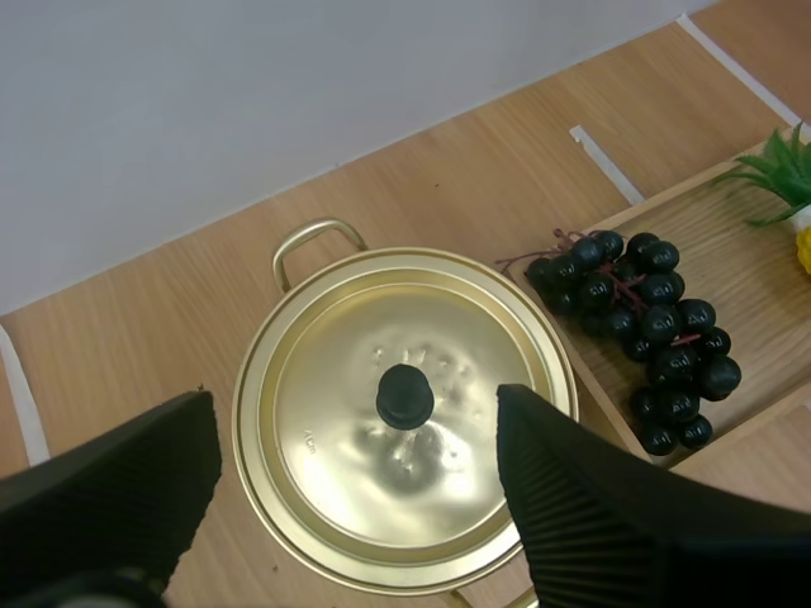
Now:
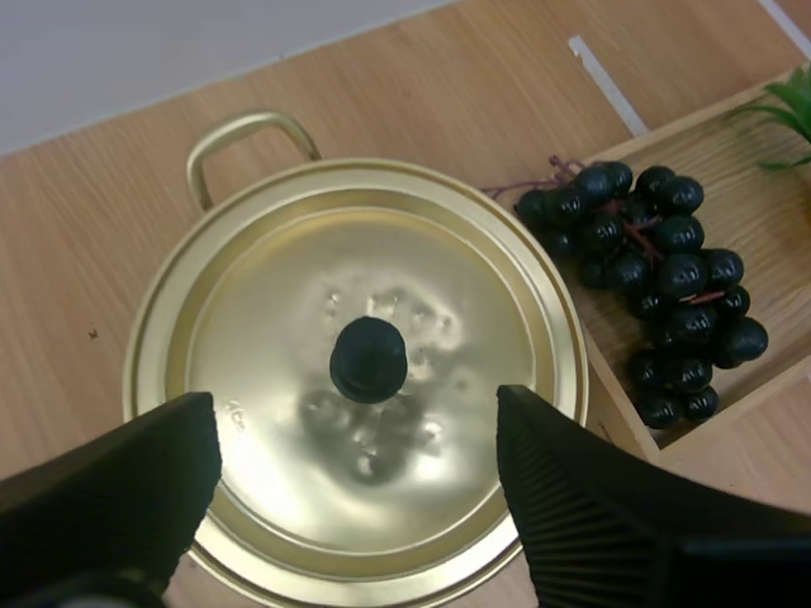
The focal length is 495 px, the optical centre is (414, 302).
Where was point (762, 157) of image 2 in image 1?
[749, 215]
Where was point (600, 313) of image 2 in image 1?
[605, 358]
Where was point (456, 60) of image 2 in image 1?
[476, 155]
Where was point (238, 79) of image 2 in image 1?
[305, 185]
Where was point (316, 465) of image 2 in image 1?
[368, 477]
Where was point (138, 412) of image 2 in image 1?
[241, 439]
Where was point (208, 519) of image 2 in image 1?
[290, 518]
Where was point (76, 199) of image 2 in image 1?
[188, 285]
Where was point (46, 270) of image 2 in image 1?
[167, 340]
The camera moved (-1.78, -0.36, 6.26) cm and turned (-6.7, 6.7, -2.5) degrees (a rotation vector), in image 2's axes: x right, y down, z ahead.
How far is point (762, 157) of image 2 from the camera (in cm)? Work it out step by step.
Match in image 1: (749, 215)
Lens distortion: small
Corrected for the turn = (749, 215) rotated by (6.7, -6.7, 2.5) degrees = (682, 175)
Disparity in x = 682 - 762 = -80 px
Pixels from centre = 682 - 414 = 268 px
Depth = (focal length × move right - pixels from centre × move ahead) / disparity = (495 × (-1.78) - 268 × 6.26) / (-80) = (-881.1 - 1677.68) / (-80) = -2558.78 / (-80) = 32.0 cm
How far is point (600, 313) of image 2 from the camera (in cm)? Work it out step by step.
Match in image 1: (605, 358)
Lens distortion: small
Corrected for the turn = (605, 358) rotated by (6.7, -6.7, 2.5) degrees = (539, 306)
Disparity in x = 539 - 600 = -61 px
Pixels from centre = 539 - 414 = 125 px
Depth = (focal length × move right - pixels from centre × move ahead) / disparity = (495 × (-1.78) - 125 × 6.26) / (-61) = (-881.1 - 782.5) / (-61) = -1663.6 / (-61) = 27.3 cm
